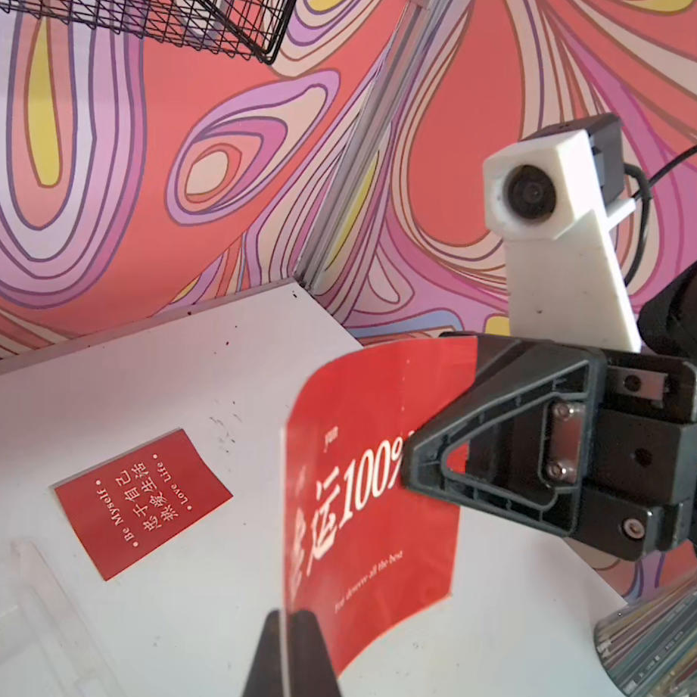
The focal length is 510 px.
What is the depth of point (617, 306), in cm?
19.9
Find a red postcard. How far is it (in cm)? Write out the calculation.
Pixel: (150, 493)
Edges: (77, 536), (199, 457)
Size in the image = sqrt((199 - 77)^2 + (536 - 457)^2) = 145 px
Physical size ≈ 13.9 cm
Depth = focal length * physical size / size in the image = 510 * 13.9 / 145 = 48.9 cm
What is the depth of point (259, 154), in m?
0.656
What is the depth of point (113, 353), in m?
0.607
